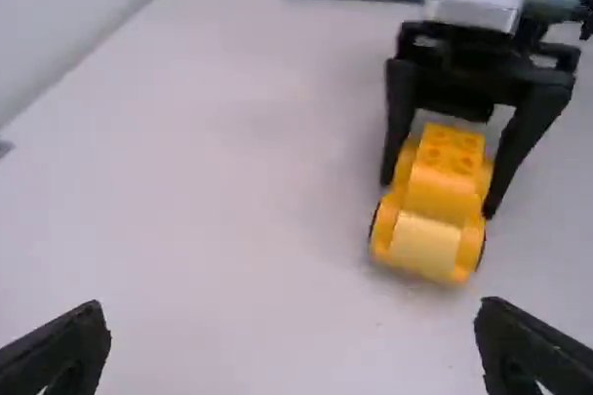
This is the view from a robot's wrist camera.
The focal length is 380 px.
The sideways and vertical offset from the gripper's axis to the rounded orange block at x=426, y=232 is 7.0 centimeters to the right and 3.8 centimeters down.
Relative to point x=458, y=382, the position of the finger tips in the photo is higher.
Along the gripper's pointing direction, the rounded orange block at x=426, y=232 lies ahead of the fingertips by 9.6 centimeters.
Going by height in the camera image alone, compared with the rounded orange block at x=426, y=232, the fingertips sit lower.
